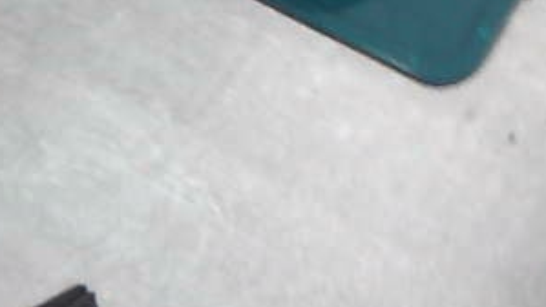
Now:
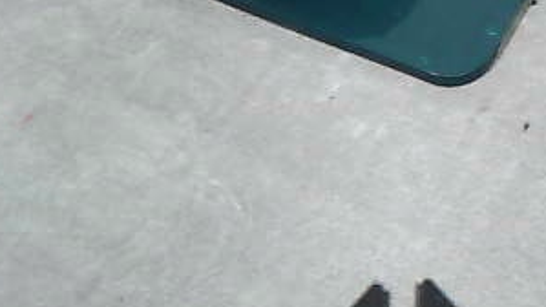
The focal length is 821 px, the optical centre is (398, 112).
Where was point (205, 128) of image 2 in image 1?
[181, 119]
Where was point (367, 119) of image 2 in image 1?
[353, 119]
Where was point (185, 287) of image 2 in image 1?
[165, 297]
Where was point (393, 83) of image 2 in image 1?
[380, 79]
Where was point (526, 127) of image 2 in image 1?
[512, 139]
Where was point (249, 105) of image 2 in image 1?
[228, 94]
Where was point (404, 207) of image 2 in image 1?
[388, 220]
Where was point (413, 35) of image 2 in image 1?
[403, 28]
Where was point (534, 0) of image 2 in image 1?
out of view
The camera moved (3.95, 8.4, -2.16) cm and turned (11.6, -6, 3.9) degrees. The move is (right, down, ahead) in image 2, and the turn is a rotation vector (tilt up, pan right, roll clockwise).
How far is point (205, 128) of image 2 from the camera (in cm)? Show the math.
In image 1: (181, 119)
Lens distortion: small
With the camera's turn undone = (181, 119) rotated by (-11.6, 6, -3.9) degrees = (274, 298)
Shift in y = 298 - 128 = 170 px
Pixels from centre = 298 - 112 = 186 px
Depth = (focal length * move down - pixels from centre * move ahead) / shift = (821 * 8.4 - 186 * (-2.16)) / 170 = (6896.4 - (-401.76)) / 170 = 7298.16 / 170 = 42.9 cm
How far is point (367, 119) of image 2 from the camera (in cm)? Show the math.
In image 1: (353, 119)
Lens distortion: small
With the camera's turn undone = (353, 119) rotated by (-11.6, 6, -3.9) degrees = (446, 288)
Shift in y = 288 - 119 = 169 px
Pixels from centre = 288 - 112 = 176 px
Depth = (focal length * move down - pixels from centre * move ahead) / shift = (821 * 8.4 - 176 * (-2.16)) / 169 = (6896.4 - (-380.16)) / 169 = 7276.56 / 169 = 43.1 cm
